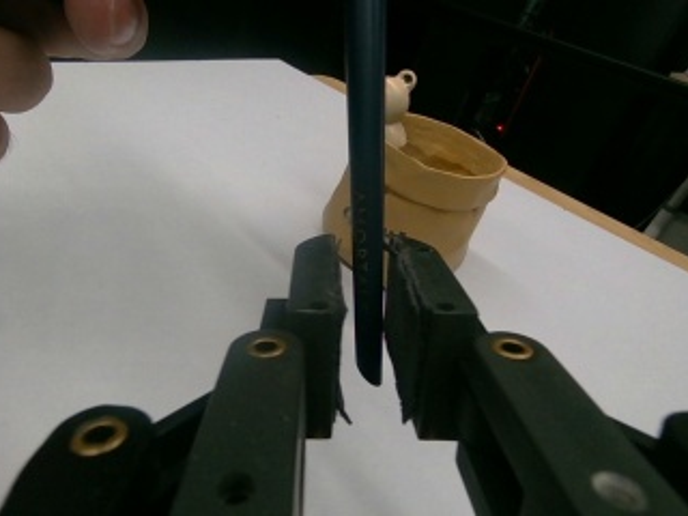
What's the camera's distance to the dark rod near (x=364, y=130)?
Roughly 75 millimetres from the viewpoint.
What's the camera's distance to pixel (x=665, y=400)?
Roughly 244 millimetres from the viewpoint.
What's the camera's distance to pixel (x=650, y=50)?
Roughly 1321 millimetres from the viewpoint.
What's the camera's distance to pixel (x=48, y=188)?
Roughly 261 millimetres from the viewpoint.
What's the camera's distance to pixel (x=431, y=383)?
Roughly 78 millimetres from the viewpoint.
What's the camera's distance to pixel (x=534, y=37)?
Roughly 1037 millimetres from the viewpoint.
